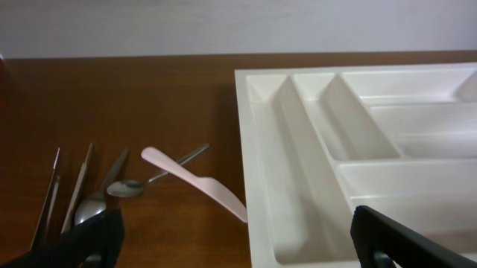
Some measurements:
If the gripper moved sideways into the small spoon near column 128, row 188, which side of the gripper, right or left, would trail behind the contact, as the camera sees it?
right
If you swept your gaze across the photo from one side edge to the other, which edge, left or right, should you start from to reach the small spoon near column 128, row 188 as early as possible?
left
